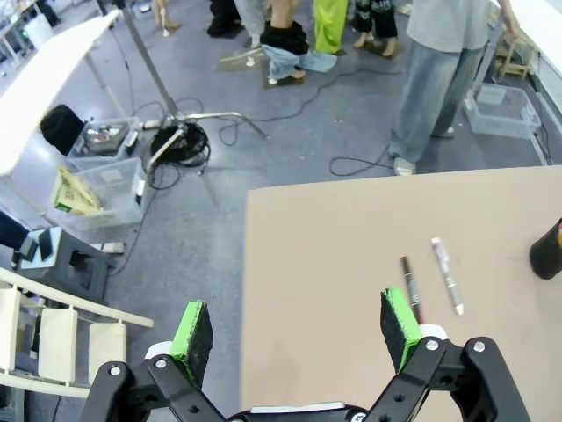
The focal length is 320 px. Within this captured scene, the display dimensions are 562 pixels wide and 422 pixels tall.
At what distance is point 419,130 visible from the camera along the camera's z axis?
4.384 feet

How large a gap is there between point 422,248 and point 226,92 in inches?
79.64

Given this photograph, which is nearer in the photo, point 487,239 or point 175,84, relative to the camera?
point 487,239

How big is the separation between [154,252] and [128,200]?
420 millimetres

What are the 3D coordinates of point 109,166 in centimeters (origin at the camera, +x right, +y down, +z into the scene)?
(-105.2, -29.8, 174.8)

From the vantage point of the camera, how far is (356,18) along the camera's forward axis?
2117 millimetres

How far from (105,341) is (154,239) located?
62.5 centimetres

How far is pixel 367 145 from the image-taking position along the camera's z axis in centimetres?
176.7

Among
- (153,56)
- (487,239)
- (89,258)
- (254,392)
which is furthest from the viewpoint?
(153,56)

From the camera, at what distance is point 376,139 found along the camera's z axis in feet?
5.840

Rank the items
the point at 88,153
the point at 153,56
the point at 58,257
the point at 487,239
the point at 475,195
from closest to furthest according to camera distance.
the point at 487,239, the point at 475,195, the point at 58,257, the point at 88,153, the point at 153,56

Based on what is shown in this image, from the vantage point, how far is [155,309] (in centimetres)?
145.1

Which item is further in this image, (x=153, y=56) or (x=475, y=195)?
(x=153, y=56)

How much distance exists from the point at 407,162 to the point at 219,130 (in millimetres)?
1169

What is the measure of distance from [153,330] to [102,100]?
220.0 cm

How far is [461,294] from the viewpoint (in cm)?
46.4

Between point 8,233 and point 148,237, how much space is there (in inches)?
38.22

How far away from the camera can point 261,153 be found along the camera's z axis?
1.840m

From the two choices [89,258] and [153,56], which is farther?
[153,56]

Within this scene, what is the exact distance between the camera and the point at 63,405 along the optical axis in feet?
4.128

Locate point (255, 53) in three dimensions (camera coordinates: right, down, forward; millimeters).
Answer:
(-209, -1330, 2383)

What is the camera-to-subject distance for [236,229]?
63.31 inches

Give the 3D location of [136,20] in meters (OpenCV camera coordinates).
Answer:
(-1.959, -2.642, 3.450)
